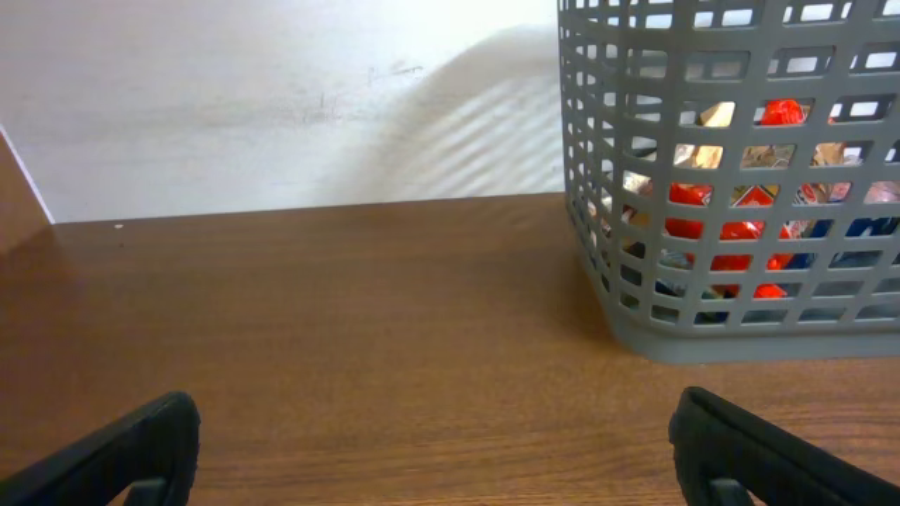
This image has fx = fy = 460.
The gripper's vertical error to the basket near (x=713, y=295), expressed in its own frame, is 8 cm down.
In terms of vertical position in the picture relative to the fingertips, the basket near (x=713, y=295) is further up.
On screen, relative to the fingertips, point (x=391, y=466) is lower.
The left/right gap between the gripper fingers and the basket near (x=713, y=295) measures 17 cm to the right.
